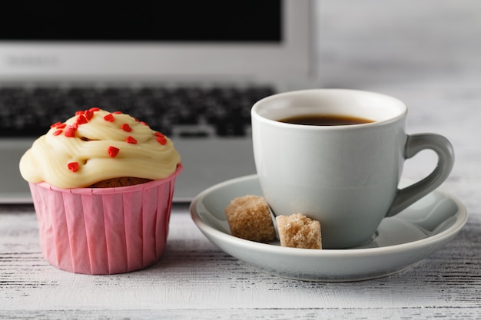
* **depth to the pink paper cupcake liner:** 18.9 inches.
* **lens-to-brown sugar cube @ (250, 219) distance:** 19.5 inches.
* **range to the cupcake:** 18.5 inches.
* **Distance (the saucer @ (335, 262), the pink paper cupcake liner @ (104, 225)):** 4.1 inches.
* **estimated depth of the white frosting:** 18.5 inches.
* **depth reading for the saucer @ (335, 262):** 17.9 inches.
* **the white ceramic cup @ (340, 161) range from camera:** 18.5 inches.
